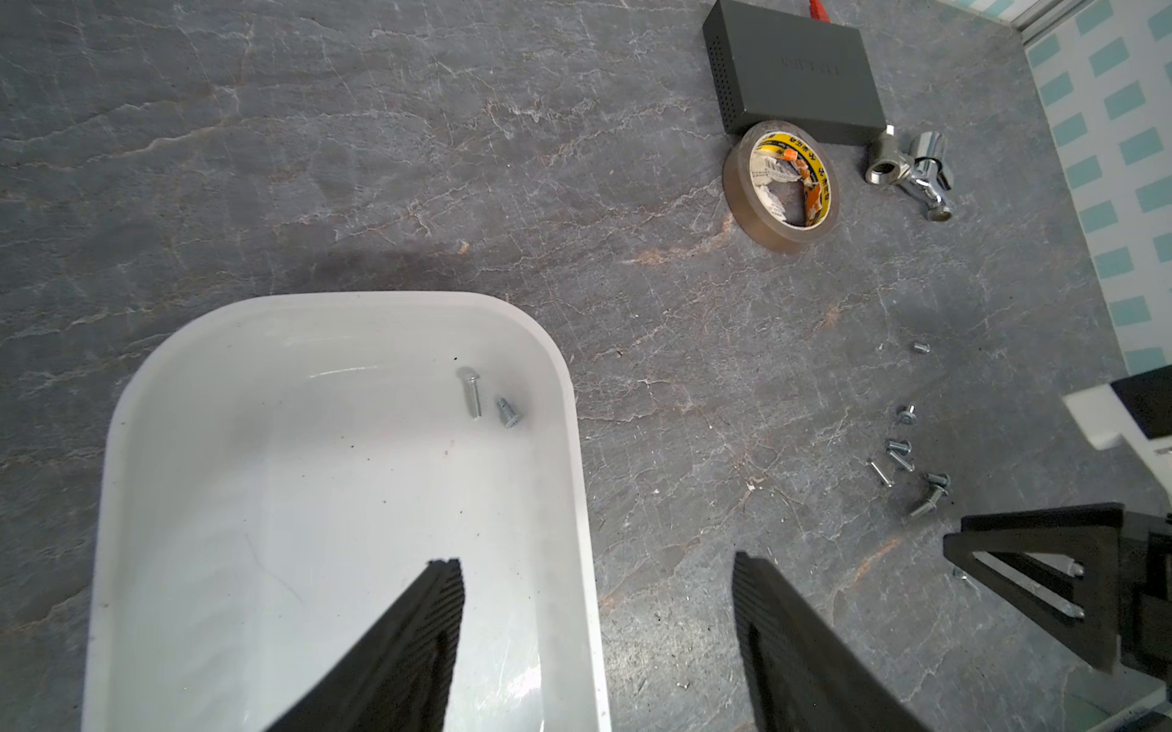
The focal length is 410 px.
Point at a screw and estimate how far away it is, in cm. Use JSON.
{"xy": [510, 415], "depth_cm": 23.6}
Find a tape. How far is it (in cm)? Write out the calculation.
Position in the image: (771, 143)
Endpoints: (751, 128), (808, 244)
Size in pixels = √((808 - 751)² + (244 - 128)²) = 129 px
True size ≈ 9.6 cm
Distance from the camera = focal length × true size / size in pixels = 410 × 9.6 / 129 = 30.5 cm
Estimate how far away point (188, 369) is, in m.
0.15
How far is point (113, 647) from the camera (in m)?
0.13
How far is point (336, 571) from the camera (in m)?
0.20
